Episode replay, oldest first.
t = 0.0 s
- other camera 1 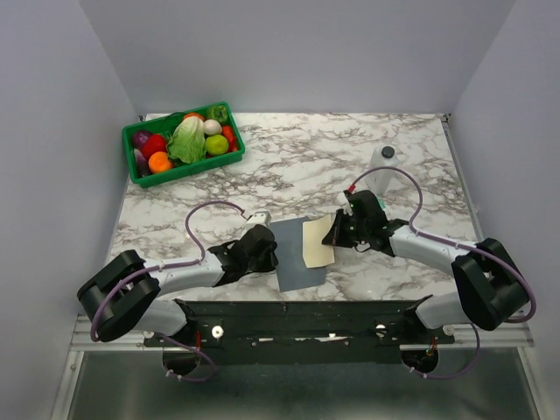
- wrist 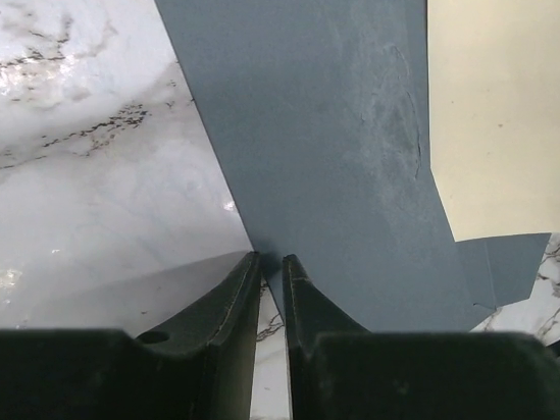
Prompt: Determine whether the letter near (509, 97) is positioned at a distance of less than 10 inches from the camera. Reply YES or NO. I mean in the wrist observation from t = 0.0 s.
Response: YES

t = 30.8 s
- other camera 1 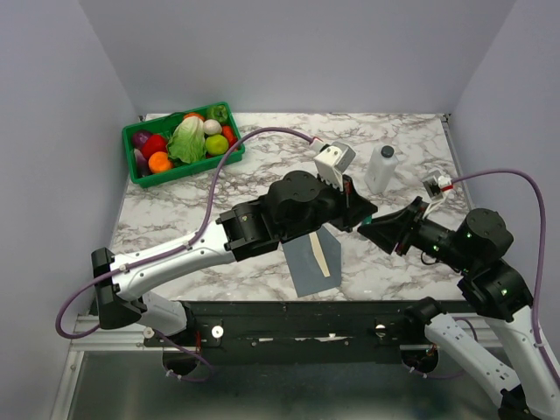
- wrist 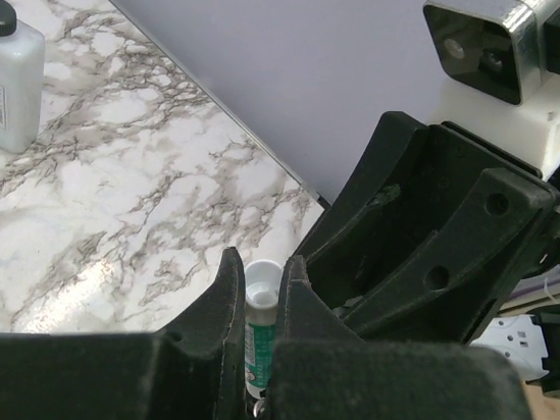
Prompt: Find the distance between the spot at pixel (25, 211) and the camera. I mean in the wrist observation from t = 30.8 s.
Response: about 17.9 inches

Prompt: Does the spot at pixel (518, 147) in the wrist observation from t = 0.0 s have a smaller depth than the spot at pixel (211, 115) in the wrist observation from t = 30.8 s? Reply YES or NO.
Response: YES

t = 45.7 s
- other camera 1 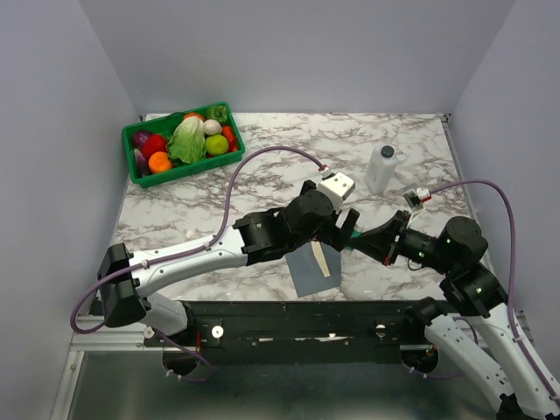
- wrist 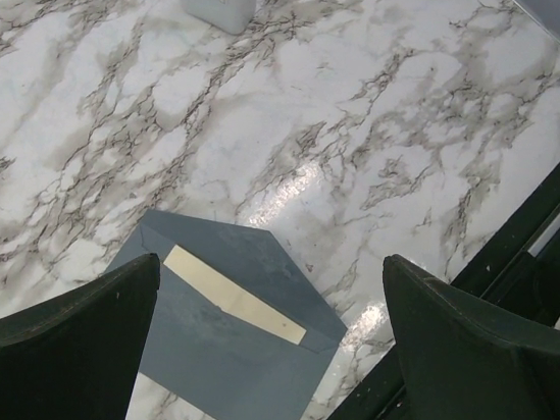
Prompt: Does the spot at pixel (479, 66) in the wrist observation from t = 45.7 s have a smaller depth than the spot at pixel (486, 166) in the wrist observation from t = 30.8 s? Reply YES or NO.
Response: NO

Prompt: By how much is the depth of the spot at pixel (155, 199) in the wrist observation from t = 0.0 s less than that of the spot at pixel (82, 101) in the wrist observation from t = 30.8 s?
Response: 16.5 inches

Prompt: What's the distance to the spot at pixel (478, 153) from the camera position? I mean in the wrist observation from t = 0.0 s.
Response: about 6.9 inches

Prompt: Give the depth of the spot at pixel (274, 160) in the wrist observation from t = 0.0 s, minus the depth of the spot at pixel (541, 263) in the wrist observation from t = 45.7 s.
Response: -10.0 inches

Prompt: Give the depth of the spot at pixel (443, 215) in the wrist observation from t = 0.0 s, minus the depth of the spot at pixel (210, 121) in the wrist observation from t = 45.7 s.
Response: -9.0 inches

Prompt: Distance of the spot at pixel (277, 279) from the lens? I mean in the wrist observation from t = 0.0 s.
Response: about 6.2 inches

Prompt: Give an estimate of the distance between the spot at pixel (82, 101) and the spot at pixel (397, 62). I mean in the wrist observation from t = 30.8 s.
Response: about 17.2 inches

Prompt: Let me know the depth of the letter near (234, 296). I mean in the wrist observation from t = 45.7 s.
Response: about 14.5 inches

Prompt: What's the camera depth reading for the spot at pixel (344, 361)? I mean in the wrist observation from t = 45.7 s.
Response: about 14.5 inches

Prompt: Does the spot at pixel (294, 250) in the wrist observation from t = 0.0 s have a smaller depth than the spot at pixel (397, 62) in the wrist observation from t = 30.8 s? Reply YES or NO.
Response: YES

